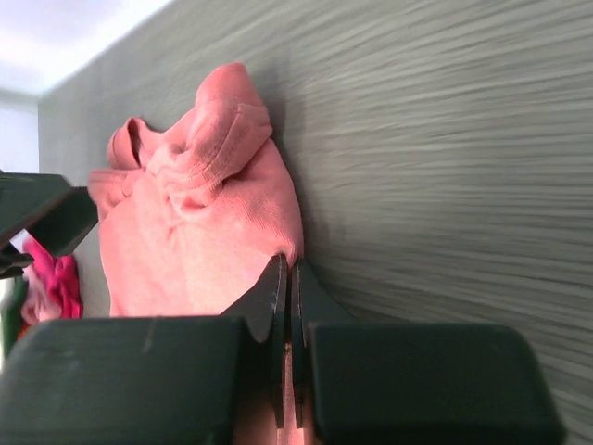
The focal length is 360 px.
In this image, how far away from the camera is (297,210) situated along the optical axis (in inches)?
5.73

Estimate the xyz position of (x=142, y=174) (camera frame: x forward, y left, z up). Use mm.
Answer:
(237, 102, 31)

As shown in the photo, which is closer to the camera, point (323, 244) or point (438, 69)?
point (438, 69)

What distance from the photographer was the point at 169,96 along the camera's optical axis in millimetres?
228

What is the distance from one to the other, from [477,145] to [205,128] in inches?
3.91

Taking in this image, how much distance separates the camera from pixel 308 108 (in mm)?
143

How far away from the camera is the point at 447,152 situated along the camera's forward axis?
0.340ft

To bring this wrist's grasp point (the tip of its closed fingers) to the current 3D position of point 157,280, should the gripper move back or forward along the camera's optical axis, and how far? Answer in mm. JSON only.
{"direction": "forward", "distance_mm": 77}

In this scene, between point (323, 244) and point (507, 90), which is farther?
point (323, 244)

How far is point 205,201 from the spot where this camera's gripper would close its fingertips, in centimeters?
4.8

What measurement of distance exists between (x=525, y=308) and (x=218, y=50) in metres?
0.177

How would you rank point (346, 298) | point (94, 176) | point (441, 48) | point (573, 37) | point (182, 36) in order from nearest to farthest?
point (573, 37) → point (441, 48) → point (346, 298) → point (182, 36) → point (94, 176)

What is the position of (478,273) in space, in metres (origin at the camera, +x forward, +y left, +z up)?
(0.099, -0.049, -0.014)

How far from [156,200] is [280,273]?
130 mm

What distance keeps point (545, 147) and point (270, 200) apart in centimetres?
9.2

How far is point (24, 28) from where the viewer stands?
30.5 cm

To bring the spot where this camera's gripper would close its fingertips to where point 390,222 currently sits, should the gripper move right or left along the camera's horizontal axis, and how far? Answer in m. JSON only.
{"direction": "right", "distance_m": 0.033}

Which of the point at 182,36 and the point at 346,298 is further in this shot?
the point at 182,36

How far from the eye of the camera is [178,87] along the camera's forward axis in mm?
219

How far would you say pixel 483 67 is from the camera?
0.096m

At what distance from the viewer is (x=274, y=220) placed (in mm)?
141

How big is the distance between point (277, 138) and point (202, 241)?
0.061m

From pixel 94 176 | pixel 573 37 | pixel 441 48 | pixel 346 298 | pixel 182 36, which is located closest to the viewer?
pixel 573 37

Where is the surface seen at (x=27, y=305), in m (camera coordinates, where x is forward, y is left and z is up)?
(0.415, 0.313, -0.097)

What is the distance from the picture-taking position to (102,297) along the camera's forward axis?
356 millimetres

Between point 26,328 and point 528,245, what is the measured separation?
507 mm

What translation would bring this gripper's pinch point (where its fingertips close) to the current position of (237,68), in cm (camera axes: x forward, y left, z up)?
(0.2, 2.2, 8.2)
